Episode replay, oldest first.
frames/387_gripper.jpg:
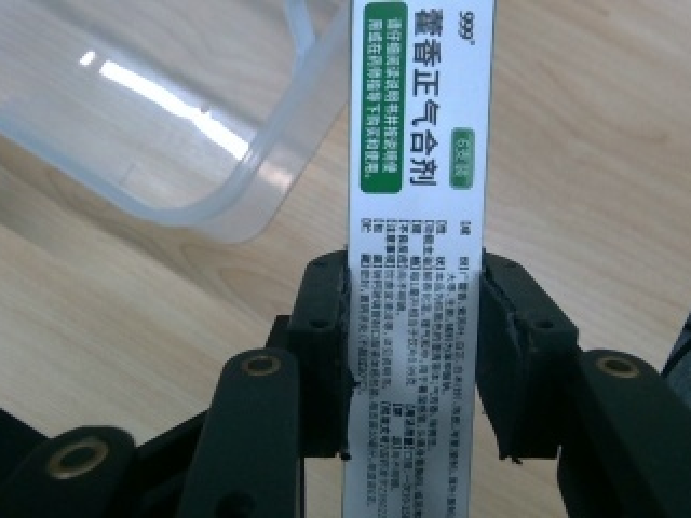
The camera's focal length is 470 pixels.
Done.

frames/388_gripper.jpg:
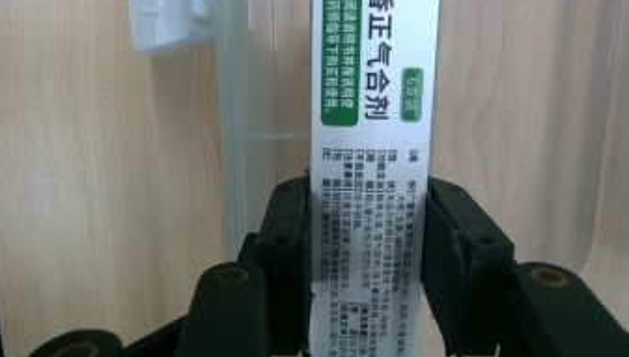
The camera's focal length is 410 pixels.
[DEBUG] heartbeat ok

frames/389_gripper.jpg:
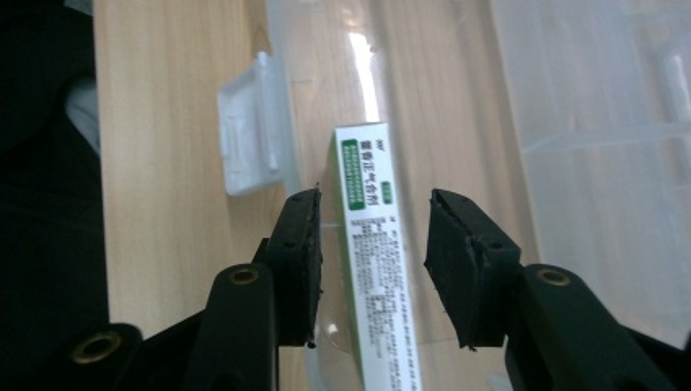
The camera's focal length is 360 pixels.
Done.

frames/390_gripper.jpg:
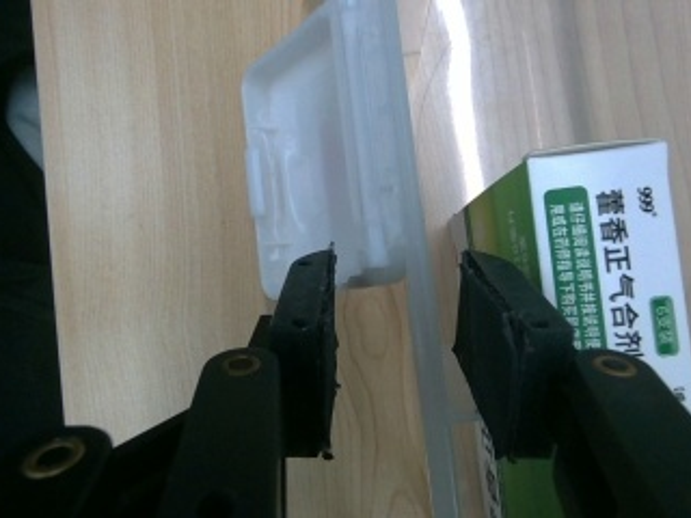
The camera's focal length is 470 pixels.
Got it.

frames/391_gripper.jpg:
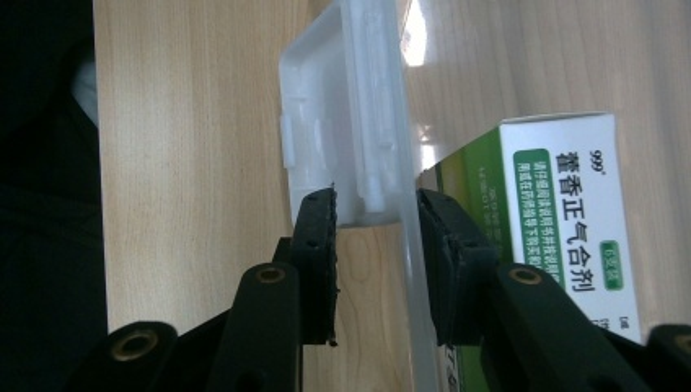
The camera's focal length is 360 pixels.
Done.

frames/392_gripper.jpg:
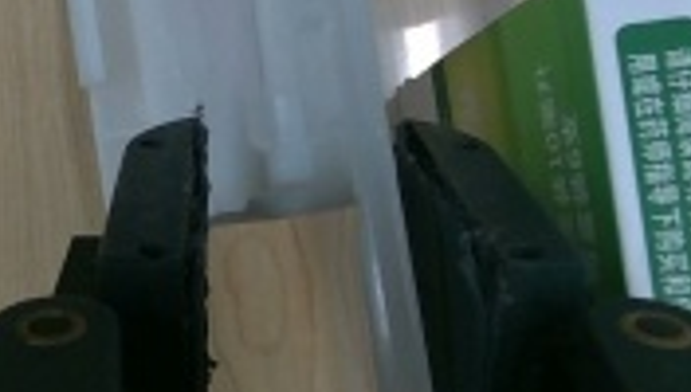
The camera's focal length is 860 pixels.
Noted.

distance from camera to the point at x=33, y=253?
6.9 inches
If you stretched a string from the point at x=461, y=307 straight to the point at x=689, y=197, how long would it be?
1.1 inches
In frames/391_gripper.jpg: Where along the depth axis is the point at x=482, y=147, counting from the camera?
3.9 inches
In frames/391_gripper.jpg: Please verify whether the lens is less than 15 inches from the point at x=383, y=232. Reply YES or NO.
YES
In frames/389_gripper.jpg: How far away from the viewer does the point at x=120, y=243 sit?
10.1 inches
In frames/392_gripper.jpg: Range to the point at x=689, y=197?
3.7 inches
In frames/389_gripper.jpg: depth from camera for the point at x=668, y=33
12.4 inches
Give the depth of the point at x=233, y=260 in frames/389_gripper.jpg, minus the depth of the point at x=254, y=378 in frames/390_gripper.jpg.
7.6 inches
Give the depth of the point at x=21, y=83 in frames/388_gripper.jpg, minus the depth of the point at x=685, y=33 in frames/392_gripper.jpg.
4.2 inches
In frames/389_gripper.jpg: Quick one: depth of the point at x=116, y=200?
10.2 inches
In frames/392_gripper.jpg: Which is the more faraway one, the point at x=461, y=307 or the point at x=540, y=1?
The point at x=540, y=1
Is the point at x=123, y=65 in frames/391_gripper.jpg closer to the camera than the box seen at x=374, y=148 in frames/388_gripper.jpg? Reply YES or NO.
NO
